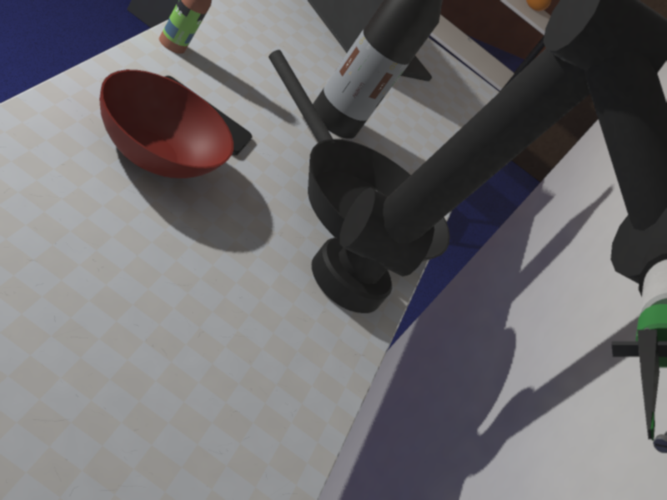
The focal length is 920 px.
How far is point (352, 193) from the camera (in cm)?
136.5
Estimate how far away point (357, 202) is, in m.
1.156
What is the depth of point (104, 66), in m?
1.246
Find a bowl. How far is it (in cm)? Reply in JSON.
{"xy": [162, 125], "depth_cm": 120.4}
